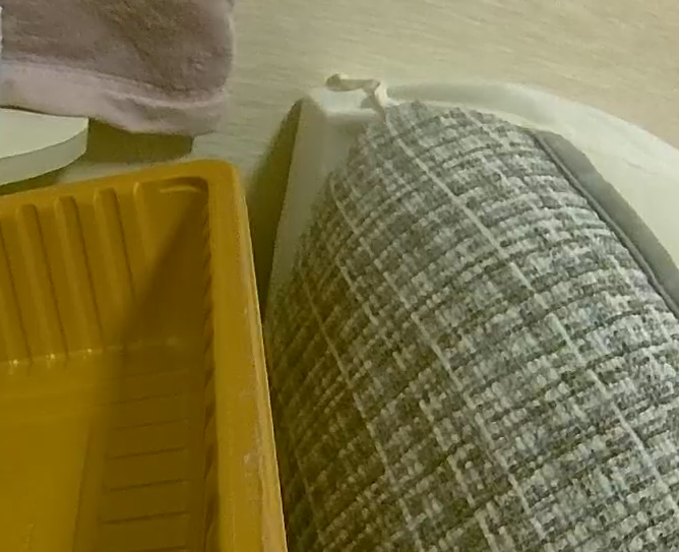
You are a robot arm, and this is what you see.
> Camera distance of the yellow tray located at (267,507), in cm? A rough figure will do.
~12 centimeters.
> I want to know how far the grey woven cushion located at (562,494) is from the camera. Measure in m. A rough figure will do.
~0.18 meters.
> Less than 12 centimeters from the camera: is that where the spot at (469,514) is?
No.
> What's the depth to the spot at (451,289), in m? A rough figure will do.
~0.23 meters.
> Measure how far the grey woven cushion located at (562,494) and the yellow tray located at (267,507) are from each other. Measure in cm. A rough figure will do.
~10 centimeters.
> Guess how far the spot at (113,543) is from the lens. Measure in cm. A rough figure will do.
~20 centimeters.
